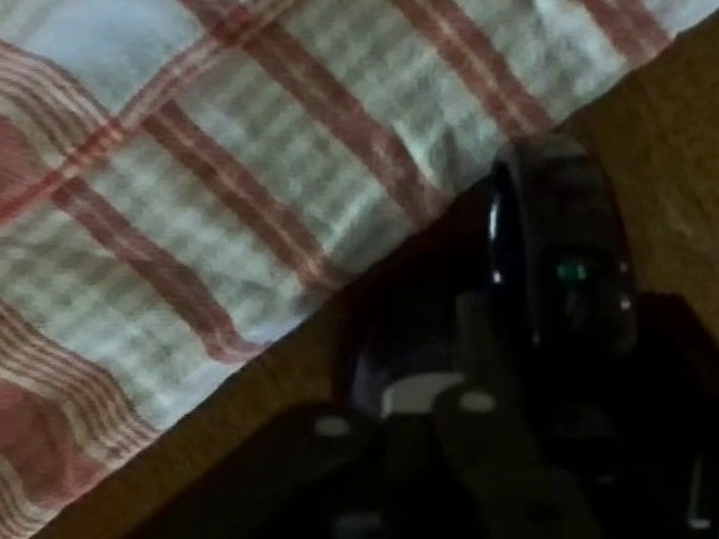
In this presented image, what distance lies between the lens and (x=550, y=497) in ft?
0.32

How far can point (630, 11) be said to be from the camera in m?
0.19

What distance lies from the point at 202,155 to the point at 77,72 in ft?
0.10

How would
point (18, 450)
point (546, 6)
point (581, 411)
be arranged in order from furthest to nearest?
point (18, 450), point (546, 6), point (581, 411)

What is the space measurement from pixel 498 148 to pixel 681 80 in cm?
4.1

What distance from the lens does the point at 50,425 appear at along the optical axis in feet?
0.82

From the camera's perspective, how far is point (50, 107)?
0.680ft

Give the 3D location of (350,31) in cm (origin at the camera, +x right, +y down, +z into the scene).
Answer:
(-0.2, -4.8, 20.0)

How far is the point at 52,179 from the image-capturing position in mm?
216

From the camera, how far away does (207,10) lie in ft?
0.64

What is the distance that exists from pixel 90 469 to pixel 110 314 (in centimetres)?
4.6

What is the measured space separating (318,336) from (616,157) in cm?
8.1

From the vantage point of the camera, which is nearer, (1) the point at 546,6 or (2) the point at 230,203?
(1) the point at 546,6

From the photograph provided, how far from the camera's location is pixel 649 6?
191 mm

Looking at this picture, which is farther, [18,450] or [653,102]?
[18,450]

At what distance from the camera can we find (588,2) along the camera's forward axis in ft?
0.63

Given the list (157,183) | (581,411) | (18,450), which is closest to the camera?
(581,411)

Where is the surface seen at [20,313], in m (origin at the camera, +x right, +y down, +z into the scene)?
(-0.079, 0.010, 0.234)

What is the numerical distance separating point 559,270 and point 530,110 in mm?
55

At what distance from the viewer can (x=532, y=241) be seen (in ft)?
0.53

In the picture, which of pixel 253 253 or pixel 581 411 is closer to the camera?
pixel 581 411

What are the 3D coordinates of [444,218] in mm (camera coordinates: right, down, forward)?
(19, -11, 221)

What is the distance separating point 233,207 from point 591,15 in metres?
0.09
